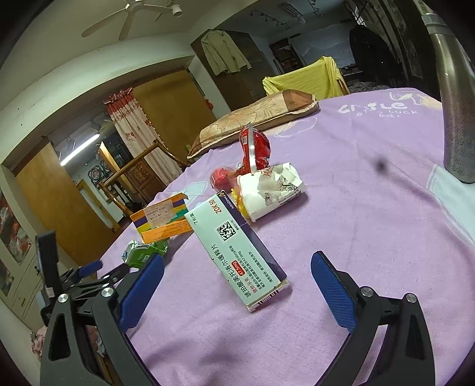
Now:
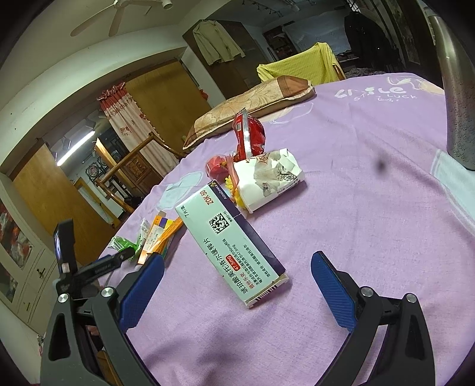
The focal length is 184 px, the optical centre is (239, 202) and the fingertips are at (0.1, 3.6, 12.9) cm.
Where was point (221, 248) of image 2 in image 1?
[227, 254]
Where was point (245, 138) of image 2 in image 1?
[250, 152]
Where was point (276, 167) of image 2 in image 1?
[278, 180]
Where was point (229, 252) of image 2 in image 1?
[235, 258]
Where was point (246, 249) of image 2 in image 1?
[250, 256]
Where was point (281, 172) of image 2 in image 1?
[283, 184]
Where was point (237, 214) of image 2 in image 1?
[244, 223]
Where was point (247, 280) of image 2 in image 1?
[251, 285]
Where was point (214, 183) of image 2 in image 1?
[223, 194]
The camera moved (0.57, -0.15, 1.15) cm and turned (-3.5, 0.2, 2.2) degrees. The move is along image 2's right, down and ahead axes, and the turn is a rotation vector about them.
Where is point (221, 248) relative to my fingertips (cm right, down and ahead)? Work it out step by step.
In image 1: (227, 254)
Lens distortion: small
Without the rotation = (227, 254) rotated by (3.5, -0.2, -2.2) degrees = (228, 242)
Disparity in x = 228 - 221 = 7 px, too small to triangulate
Estimated depth ≈ 14.5 cm
Right of the camera ≈ -1.4 cm
Down from the camera ≈ 3.8 cm
Offset = (right, down, depth) - fingertips = (-1.4, 3.8, 14.5) - (0.1, 3.6, 12.9) = (-1.5, 0.2, 1.6) cm
Would the fingertips close on that exact spot? no
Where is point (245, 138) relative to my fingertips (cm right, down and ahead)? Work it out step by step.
In image 1: (250, 152)
Lens distortion: small
Without the rotation = (250, 152) rotated by (3.5, -0.2, -2.2) degrees = (247, 139)
Disparity in x = 247 - 245 = 2 px, too small to triangulate
Estimated depth ≈ 27.6 cm
Right of the camera ≈ 1.0 cm
Down from the camera ≈ -10.0 cm
Offset = (right, down, depth) - fingertips = (1.0, -10.0, 27.6) - (0.1, 3.6, 12.9) = (0.9, -13.6, 14.7) cm
Would the fingertips close on that exact spot? no
